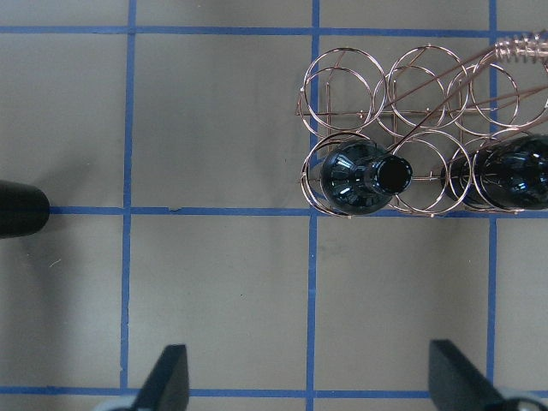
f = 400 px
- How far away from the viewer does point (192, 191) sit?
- 522 millimetres or so.
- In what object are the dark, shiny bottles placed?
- In a copper-coloured wire rack
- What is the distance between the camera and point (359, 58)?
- That's 525 millimetres.
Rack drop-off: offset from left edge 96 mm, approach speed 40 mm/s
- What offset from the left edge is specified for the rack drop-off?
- 96 mm
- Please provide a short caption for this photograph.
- Dark bottles in a copper wire rack
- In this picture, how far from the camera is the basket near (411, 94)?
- Close to 525 millimetres.
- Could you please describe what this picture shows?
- The picture shows, from above, a copper-coloured wire rack holding dark, shiny bottles on a grey surface marked with a grid of blue lines, with a dark cylindrical object at the left edge and dark gripper fingers at the bottom.
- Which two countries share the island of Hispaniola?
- Haiti and the Dominican Republic share the island of Hispaniola.
